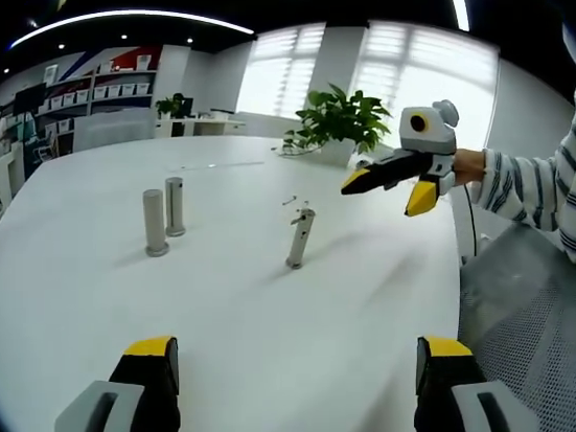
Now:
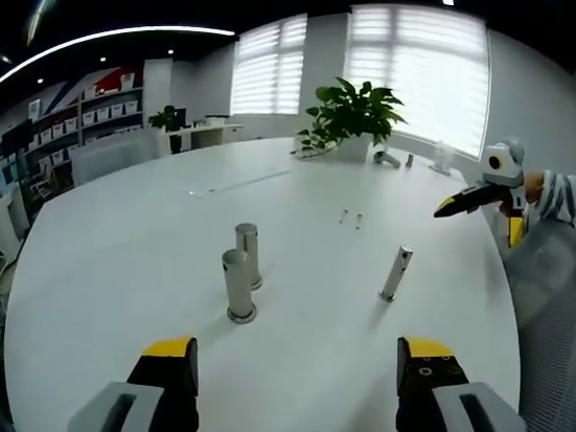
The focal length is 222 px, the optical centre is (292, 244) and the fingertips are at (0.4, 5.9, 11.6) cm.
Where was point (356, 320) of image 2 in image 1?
[252, 275]
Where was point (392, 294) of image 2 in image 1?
[298, 262]
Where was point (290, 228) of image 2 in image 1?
[233, 202]
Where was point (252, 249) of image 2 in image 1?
[176, 199]
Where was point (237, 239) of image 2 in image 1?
[167, 188]
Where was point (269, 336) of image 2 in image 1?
[169, 270]
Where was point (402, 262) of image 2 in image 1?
[303, 225]
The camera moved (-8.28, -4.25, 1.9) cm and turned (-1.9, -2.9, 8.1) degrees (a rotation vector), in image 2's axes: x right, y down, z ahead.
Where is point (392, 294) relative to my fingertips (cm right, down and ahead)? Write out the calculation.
Same point in image 1: (298, 262)
Lens distortion: too large to triangulate
Estimated depth ≈ 20.8 cm
Right of the camera ≈ 10.3 cm
Down from the camera ≈ 5.2 cm
From the fingertips = (right, down, depth) − fingertips = (10.3, 5.2, 20.8) − (0.4, 5.9, 11.6) = (9.9, -0.7, 9.2) cm
Between the fingers? no
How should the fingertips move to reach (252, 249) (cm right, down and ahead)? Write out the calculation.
Same point in image 1: (176, 199)
Lens distortion: too large to triangulate
Estimated depth ≈ 19.3 cm
Right of the camera = (x − centre x) × depth ÷ focal length = (252 − 292) × 19.3 ÷ 222 = -3.5 cm
Down from the camera = (y − centre y) × depth ÷ focal length = (249 − 244) × 19.3 ÷ 222 = 0.4 cm
From the fingertips = (right, down, depth) − fingertips = (-3.5, 0.4, 19.3) − (0.4, 5.9, 11.6) = (-3.9, -5.5, 7.7) cm
Between the fingers? no
